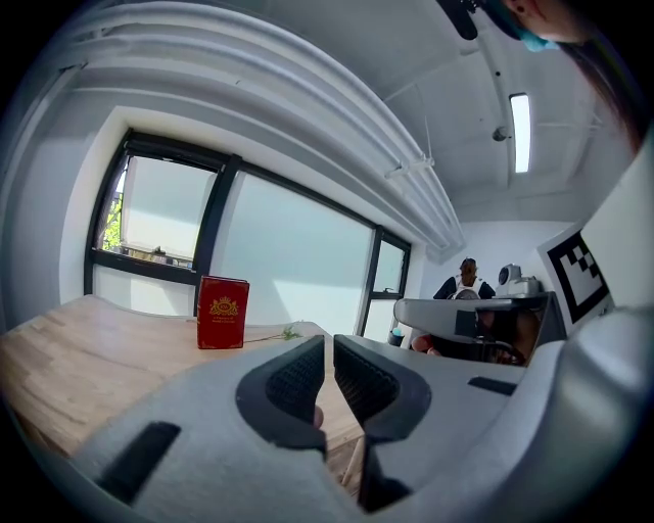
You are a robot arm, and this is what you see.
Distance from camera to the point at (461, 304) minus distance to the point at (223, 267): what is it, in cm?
Approximately -91.5 centimetres
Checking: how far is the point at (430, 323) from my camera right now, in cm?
Approximately 10.1 centimetres
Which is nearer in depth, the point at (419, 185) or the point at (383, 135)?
The point at (383, 135)
